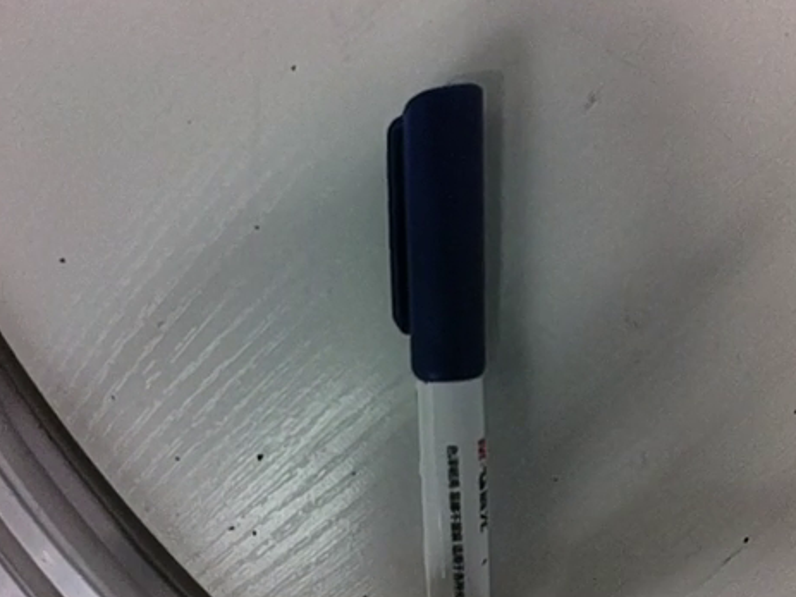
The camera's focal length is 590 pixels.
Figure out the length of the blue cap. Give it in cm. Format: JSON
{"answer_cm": 4.1}
